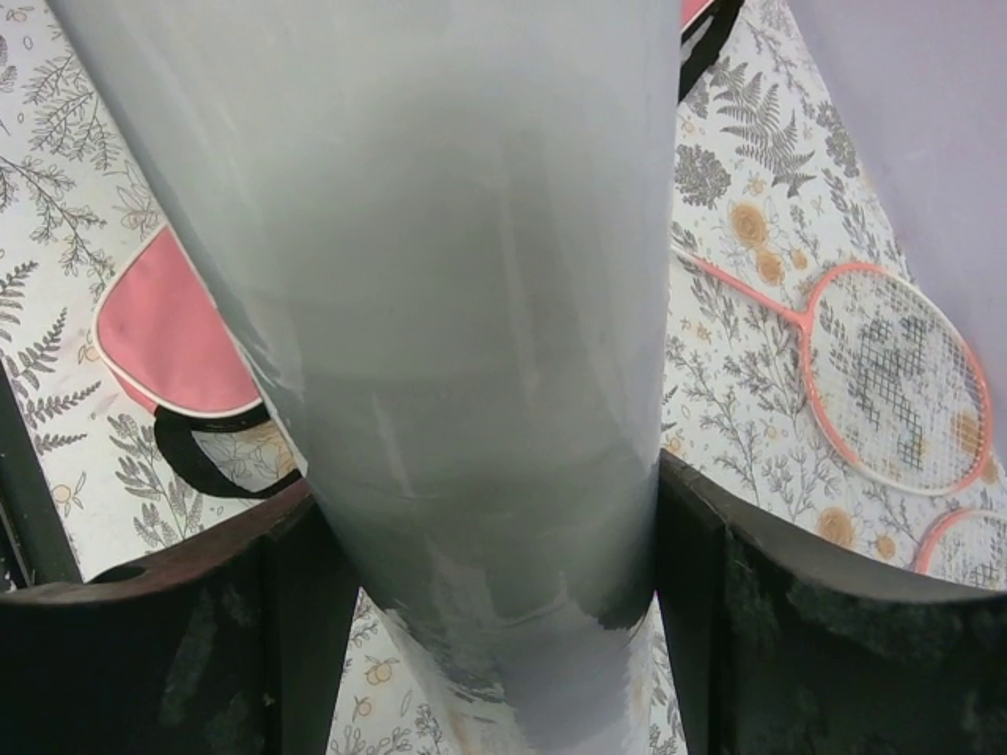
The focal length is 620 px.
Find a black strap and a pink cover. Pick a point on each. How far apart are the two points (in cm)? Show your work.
Black strap: at (180, 449), depth ≈ 30.6 cm
Pink cover: at (162, 338), depth ≈ 31.6 cm
Offset across the image ≈ 5.8 cm
Depth offset = 31.6 - 30.6 = 1.0 cm
Distance = √(offset across the image² + depth offset²) = √(5.8² + 1.0²) = 5.9 cm
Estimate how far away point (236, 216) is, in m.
0.061
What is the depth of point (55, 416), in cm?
31.0
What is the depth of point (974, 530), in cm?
54.4
